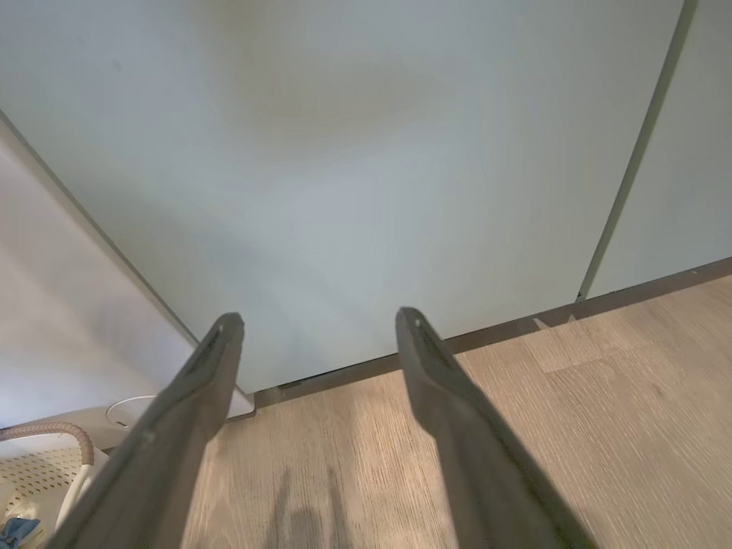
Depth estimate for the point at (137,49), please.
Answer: Looks like 180 mm.
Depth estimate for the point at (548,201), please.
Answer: Looks like 343 mm.
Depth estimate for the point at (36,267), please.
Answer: Looks like 252 mm.
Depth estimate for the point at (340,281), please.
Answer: Looks like 349 mm.
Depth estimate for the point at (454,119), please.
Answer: Looks like 261 mm.
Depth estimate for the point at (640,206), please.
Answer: Looks like 379 mm.
